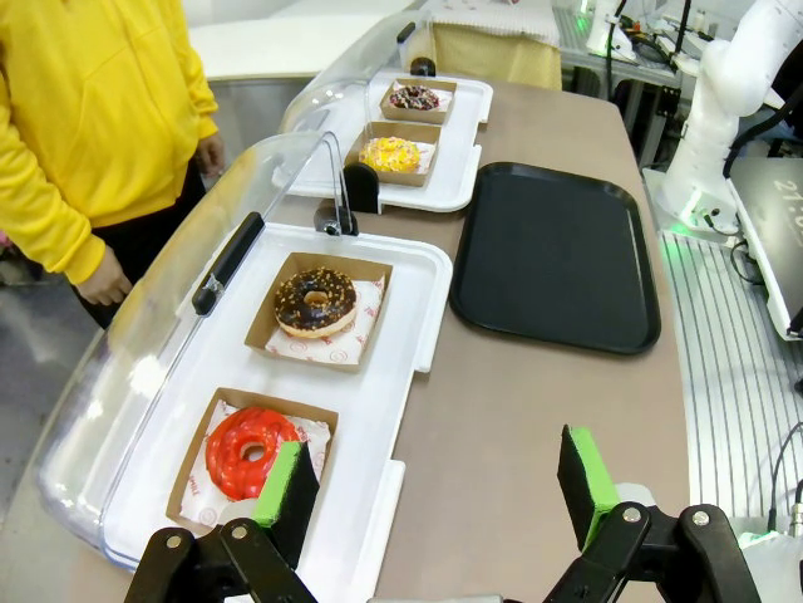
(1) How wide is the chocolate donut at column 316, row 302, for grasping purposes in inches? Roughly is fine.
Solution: 4 in
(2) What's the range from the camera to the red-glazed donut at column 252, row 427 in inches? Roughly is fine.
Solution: 16 in
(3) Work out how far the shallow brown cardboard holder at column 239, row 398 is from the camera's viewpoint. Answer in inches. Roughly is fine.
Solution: 17 in
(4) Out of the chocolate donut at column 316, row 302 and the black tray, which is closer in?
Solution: the chocolate donut
